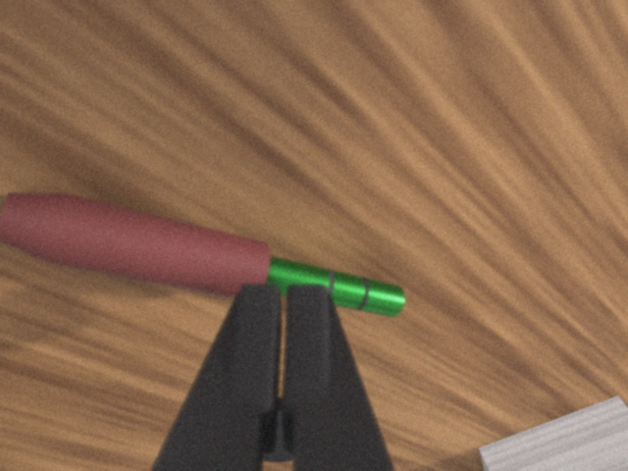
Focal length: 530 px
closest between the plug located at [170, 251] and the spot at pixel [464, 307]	The plug located at [170, 251]
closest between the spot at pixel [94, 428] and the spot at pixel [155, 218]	The spot at pixel [155, 218]
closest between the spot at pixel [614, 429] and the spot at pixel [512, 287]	The spot at pixel [512, 287]
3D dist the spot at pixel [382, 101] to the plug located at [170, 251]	4 cm
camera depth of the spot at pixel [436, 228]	10 cm
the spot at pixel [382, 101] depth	8 cm
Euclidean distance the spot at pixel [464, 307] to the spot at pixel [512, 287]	1 cm
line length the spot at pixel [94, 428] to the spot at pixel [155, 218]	6 cm
